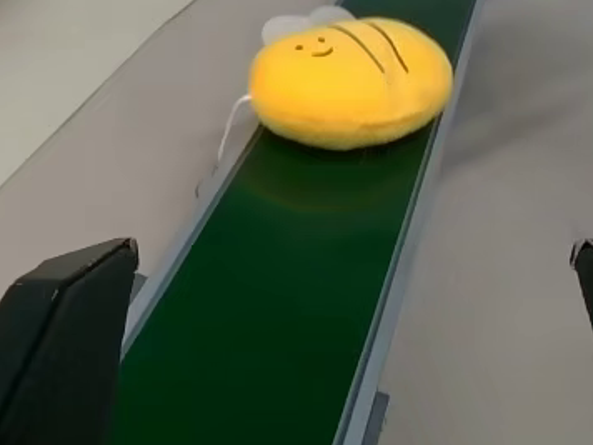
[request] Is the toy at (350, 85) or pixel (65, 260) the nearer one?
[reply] pixel (65, 260)
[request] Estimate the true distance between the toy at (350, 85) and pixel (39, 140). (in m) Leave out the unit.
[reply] 0.192
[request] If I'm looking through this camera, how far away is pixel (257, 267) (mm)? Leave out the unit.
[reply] 258
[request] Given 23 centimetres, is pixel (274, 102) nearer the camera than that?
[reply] no
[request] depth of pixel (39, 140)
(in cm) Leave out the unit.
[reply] 37.5
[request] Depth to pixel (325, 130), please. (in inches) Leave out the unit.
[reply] 11.4
